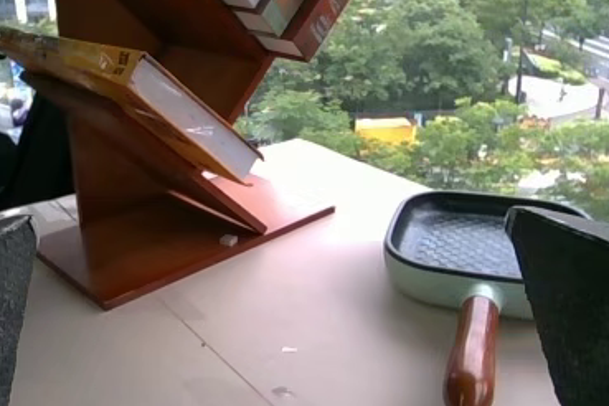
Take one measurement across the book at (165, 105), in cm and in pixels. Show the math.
True span: about 20.7 cm
Edges: (34, 33), (258, 157)
Apparent span = sqrt((258 - 34)^2 + (157 - 33)^2) = 256 px
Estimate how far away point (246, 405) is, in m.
0.401
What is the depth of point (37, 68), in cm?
55.9
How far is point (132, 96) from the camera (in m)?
0.448
